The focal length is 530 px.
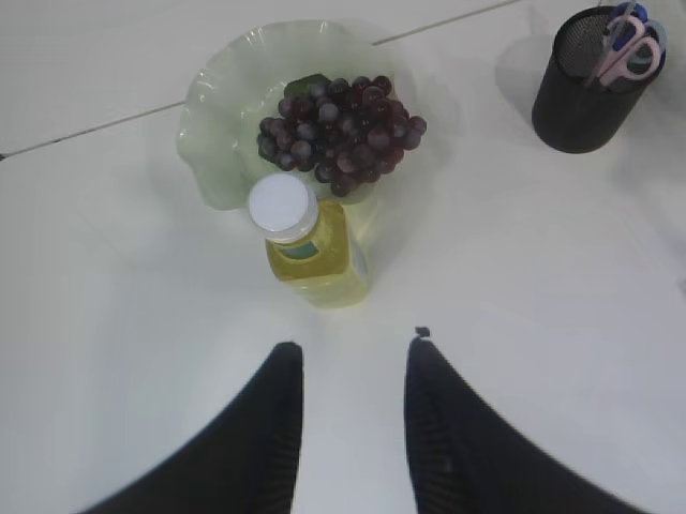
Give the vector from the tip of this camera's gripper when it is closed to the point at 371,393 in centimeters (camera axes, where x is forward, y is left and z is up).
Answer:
(34.5, -2.1, -10.0)

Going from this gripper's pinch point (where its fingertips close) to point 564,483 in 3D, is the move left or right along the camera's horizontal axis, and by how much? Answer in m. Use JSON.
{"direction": "right", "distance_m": 0.025}

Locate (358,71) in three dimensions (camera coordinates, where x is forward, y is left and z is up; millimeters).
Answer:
(532, -15, 170)

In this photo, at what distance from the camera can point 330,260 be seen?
1.211 feet

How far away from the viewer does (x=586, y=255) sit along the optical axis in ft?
1.543

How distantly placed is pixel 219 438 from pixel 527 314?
425mm

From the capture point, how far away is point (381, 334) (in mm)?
480

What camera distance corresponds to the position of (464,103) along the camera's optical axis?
0.538 m

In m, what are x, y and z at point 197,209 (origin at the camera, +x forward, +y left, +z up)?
(0.553, 0.153, 0.033)

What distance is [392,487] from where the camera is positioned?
0.439m

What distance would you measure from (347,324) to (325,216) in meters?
0.162

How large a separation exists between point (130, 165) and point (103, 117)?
0.251ft

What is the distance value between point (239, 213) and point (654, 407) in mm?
408

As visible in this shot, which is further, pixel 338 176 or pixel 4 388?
pixel 4 388

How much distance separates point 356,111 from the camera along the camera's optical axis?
1.533ft

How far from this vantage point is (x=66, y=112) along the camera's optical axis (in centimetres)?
62.1

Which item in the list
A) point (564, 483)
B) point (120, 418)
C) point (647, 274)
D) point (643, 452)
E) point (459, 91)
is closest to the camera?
point (564, 483)

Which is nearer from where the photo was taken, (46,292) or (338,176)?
(338,176)

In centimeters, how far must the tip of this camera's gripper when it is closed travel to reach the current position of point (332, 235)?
25.0

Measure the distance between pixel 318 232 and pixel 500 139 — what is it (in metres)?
0.264

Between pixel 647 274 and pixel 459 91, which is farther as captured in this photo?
pixel 459 91

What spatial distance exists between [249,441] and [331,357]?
0.411m

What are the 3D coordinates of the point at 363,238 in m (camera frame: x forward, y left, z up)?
(0.511, -0.019, 0.002)

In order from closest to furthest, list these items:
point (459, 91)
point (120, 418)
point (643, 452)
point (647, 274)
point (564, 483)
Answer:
point (564, 483) < point (643, 452) < point (647, 274) < point (120, 418) < point (459, 91)

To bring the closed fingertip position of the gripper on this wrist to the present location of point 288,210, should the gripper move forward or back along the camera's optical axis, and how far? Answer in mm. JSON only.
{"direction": "forward", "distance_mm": 190}

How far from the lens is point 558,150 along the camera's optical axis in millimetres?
506

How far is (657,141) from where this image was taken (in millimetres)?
492
